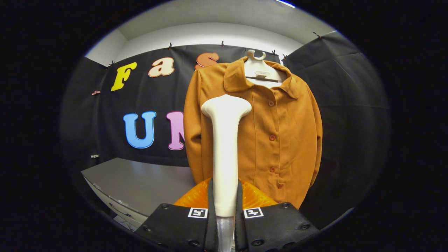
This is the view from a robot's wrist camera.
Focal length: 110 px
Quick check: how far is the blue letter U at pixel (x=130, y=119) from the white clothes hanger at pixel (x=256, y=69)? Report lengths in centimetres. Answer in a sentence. The real-world distance between the blue letter U at pixel (x=130, y=119) and the white clothes hanger at pixel (x=256, y=69) is approximately 93.1 centimeters.
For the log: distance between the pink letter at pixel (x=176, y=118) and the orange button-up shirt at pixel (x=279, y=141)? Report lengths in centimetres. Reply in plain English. Straight-line distance, the pink letter at pixel (x=176, y=118) to the orange button-up shirt at pixel (x=279, y=141): 71.3 centimeters.
